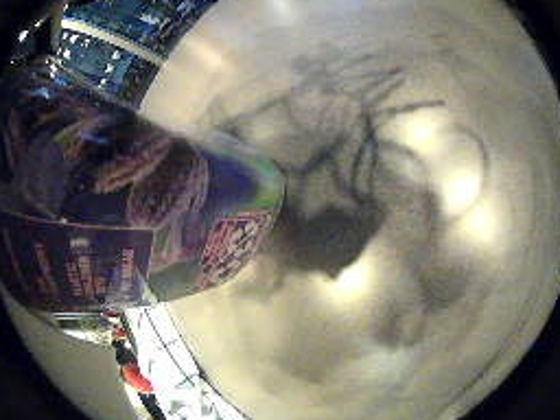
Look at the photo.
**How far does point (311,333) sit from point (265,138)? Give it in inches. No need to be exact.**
5 in

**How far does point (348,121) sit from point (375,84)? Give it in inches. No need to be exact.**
1 in

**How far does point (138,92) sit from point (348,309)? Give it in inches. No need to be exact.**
118 in

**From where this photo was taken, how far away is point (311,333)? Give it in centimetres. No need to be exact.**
8 cm

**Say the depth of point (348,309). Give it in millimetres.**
73 mm

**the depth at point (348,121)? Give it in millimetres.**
74 mm

